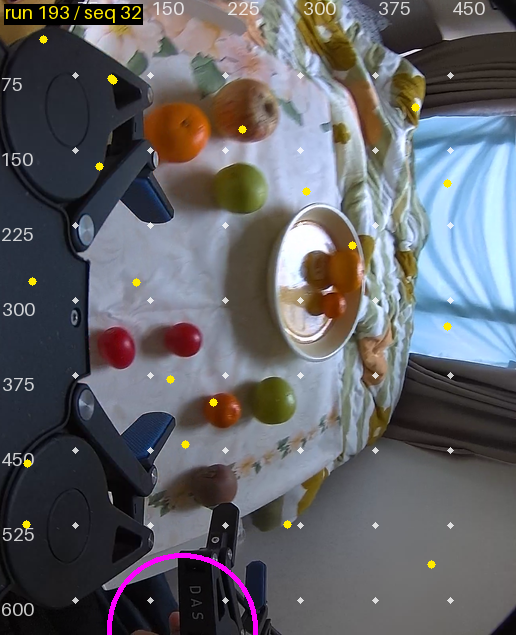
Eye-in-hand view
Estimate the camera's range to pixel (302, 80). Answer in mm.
330
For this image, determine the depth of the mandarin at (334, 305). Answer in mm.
372
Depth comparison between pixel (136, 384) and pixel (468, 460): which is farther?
pixel (468, 460)
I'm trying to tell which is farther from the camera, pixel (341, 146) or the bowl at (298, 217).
pixel (341, 146)
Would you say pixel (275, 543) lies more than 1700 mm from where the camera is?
no
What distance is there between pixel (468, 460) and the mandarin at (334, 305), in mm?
1268
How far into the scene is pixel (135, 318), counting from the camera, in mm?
238
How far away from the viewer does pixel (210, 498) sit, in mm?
273
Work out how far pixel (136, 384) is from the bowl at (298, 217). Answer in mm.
235
